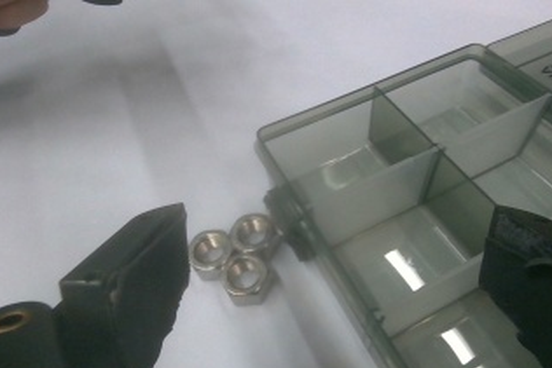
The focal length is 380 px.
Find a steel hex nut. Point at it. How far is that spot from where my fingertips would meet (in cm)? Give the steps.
Where the fingertips would meet: pixel (326, 231), depth ≈ 11.2 cm
Steel hex nut: pixel (248, 274), depth ≈ 17.7 cm
Ahead = object depth − fingertip depth = 17.7 − 11.2 = 6.5 cm
Right of the fingertips ≈ -3.1 cm
Down from the fingertips ≈ 2.4 cm
Total distance = √(ahead² + right² + down²) = √(6.5² + (-3.1)² + 2.4²) = 7.6 cm
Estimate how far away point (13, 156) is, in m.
0.243
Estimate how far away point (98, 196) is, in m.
0.216
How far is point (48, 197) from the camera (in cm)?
21.9
